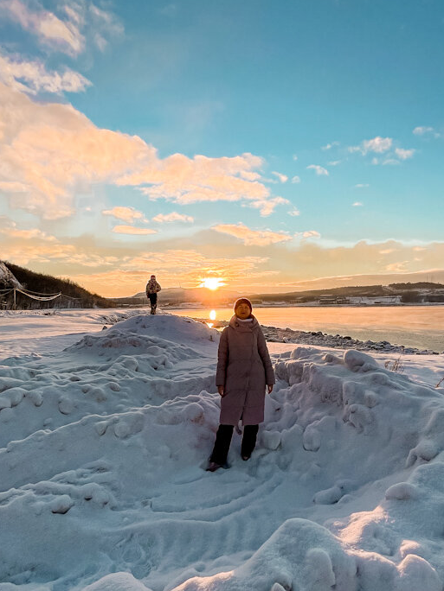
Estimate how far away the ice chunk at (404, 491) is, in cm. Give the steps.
Opposite edges: (385, 491), (419, 491)
Actual size ≈ 23.6 cm
Size in pixels = 419 − 385 = 34 px
Focal length ≈ 390 px
Depth = focal length × actual size ÷ size in pixels = 390 × 23.6 ÷ 34 = 270.7 cm
